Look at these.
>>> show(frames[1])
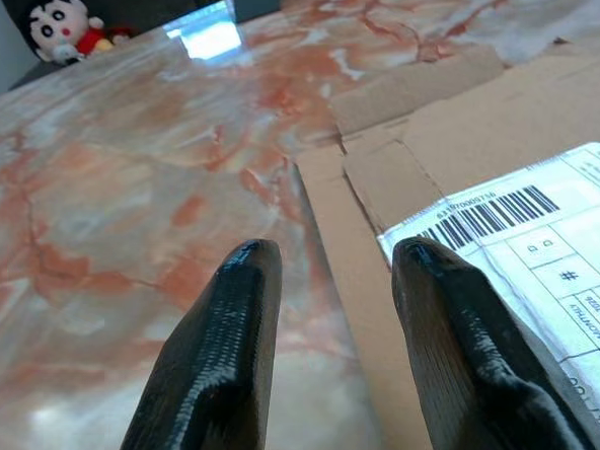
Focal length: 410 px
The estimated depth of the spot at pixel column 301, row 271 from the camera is eighteen centimetres.
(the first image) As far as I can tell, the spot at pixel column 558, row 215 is fifteen centimetres from the camera.
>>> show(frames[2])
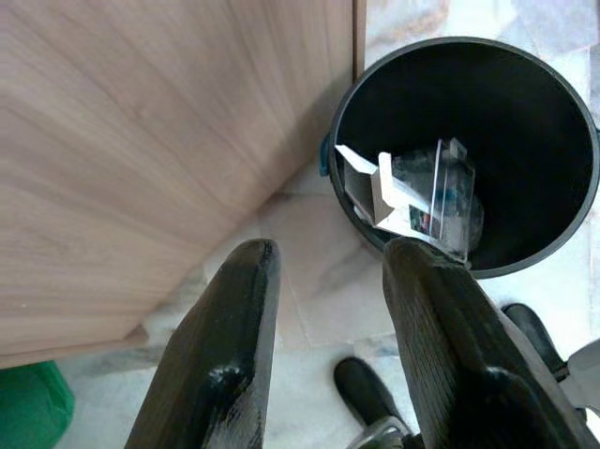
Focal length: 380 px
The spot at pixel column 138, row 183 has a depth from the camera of thirty-five centimetres.
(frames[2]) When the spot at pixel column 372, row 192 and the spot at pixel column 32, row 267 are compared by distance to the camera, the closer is the spot at pixel column 32, row 267.
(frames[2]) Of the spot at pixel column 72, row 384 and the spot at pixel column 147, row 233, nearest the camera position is the spot at pixel column 147, row 233.
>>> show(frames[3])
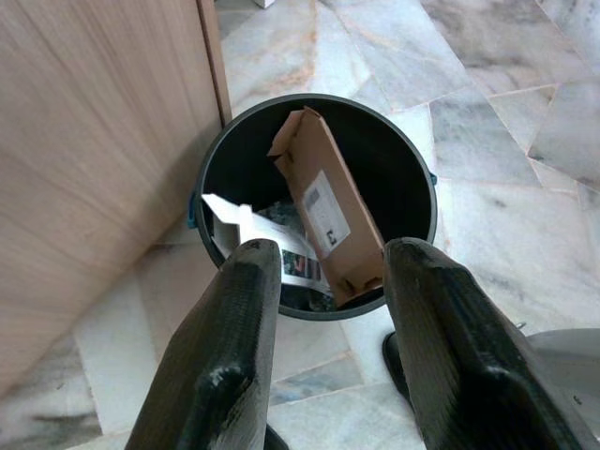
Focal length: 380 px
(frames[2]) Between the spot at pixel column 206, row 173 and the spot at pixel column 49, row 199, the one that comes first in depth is the spot at pixel column 49, row 199.
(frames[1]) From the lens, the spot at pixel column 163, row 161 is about thirty centimetres away.
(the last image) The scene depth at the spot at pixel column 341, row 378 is sixty-five centimetres.
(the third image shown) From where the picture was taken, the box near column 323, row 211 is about fifty-three centimetres away.
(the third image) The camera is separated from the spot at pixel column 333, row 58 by eighty-eight centimetres.
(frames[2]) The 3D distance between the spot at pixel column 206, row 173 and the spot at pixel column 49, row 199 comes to seventeen centimetres.
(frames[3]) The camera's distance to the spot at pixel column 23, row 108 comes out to twenty-seven centimetres.
